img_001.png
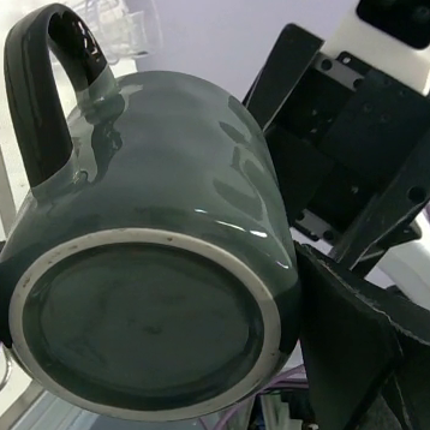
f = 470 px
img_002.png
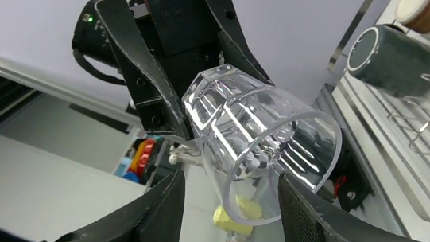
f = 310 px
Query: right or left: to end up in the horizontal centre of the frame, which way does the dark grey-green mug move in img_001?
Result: right
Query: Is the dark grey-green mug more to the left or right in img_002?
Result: right
